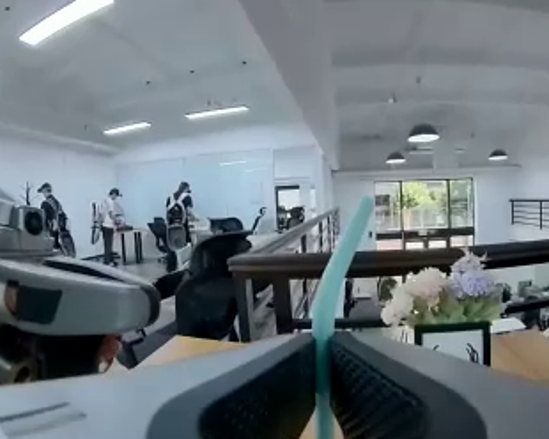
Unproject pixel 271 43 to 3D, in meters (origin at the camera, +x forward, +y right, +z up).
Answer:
(1.483, -0.052, 1.091)

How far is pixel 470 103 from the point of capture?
4.378 metres

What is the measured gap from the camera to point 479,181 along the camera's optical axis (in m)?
5.435

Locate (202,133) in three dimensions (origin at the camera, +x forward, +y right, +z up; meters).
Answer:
(5.942, -1.666, 1.923)

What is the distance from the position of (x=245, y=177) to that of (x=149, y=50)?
305.0 cm

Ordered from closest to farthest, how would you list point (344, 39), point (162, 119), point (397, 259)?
point (397, 259) → point (344, 39) → point (162, 119)

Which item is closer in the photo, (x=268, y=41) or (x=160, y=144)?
(x=268, y=41)

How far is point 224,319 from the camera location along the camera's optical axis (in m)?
1.089

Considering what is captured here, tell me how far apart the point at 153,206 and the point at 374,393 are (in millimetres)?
6774

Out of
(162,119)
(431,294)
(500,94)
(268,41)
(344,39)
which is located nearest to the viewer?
(431,294)

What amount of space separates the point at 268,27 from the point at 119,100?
17.484ft

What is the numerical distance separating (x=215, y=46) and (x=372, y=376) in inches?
182.48

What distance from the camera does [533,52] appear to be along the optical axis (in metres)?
2.505

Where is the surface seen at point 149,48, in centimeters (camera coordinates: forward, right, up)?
(362.7, -203.0, 257.6)

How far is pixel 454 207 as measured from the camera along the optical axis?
5.660 meters

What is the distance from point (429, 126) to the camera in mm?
3457

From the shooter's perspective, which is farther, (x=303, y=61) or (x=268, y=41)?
(x=303, y=61)

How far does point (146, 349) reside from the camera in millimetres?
1261

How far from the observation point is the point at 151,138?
6.224 meters

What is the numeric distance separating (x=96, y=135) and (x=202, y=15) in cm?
424.4

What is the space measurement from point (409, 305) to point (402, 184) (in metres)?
6.246

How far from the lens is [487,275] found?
370 mm
